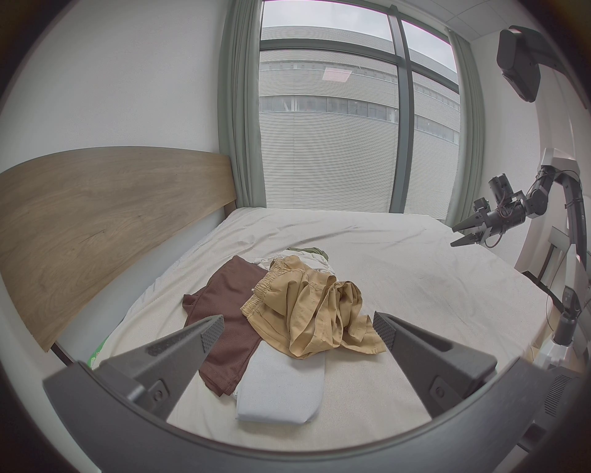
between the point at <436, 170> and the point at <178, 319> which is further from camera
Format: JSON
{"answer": "point at <436, 170>"}
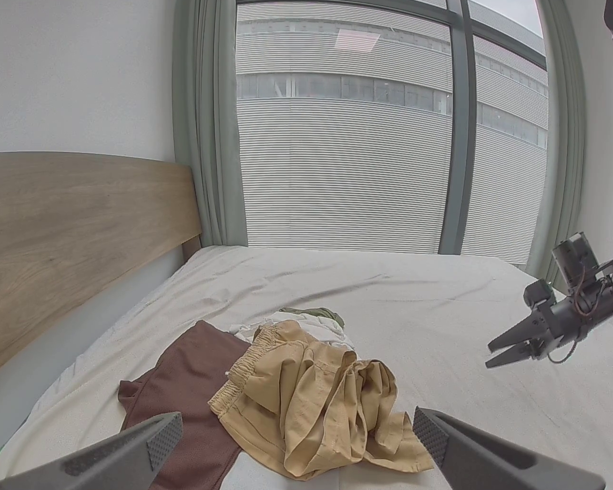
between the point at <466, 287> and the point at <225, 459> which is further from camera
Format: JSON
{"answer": "point at <466, 287>"}
